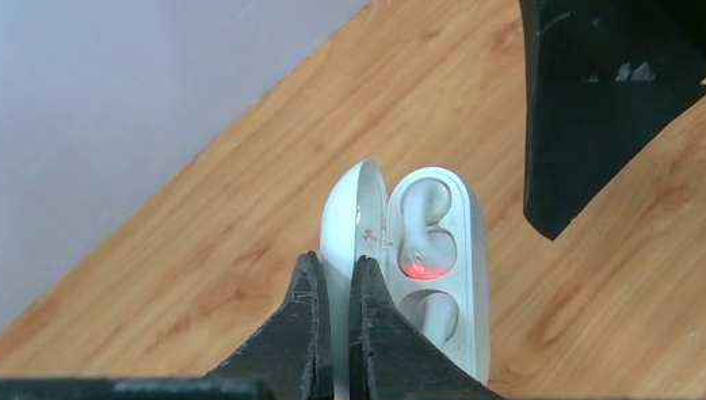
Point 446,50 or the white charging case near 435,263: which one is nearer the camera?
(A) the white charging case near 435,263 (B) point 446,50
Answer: (A) the white charging case near 435,263
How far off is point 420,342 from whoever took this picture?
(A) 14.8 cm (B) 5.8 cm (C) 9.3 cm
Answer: (C) 9.3 cm
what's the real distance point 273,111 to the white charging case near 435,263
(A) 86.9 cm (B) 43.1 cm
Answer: (B) 43.1 cm
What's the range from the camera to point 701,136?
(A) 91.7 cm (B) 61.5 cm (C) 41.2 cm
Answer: (C) 41.2 cm
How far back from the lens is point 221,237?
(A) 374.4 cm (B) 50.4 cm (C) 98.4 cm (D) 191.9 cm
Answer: (B) 50.4 cm
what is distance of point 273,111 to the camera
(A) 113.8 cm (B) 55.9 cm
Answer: (B) 55.9 cm
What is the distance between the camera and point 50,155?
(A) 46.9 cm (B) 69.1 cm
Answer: (A) 46.9 cm
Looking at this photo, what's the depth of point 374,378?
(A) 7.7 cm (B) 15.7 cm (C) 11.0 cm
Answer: (A) 7.7 cm
